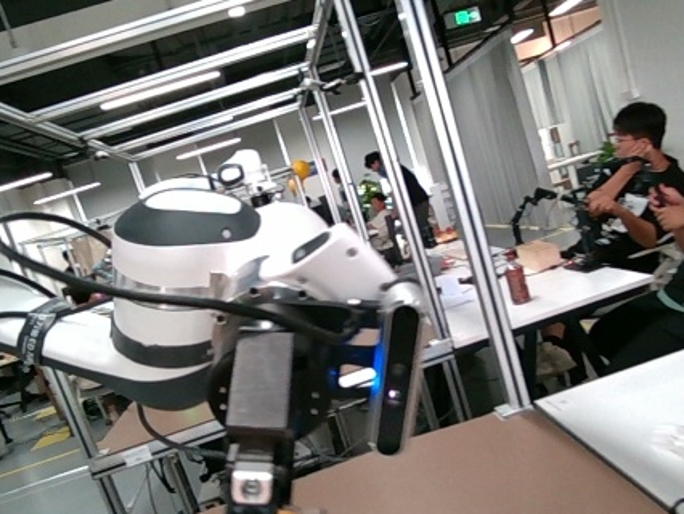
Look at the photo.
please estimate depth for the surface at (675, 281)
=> Around 2.097 m.
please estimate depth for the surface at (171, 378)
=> Around 0.481 m.
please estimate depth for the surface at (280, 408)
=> Around 0.378 m.
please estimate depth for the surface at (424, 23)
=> Around 1.215 m.
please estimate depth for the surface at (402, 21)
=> Around 1.230 m.
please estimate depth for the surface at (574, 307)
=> Around 2.040 m.
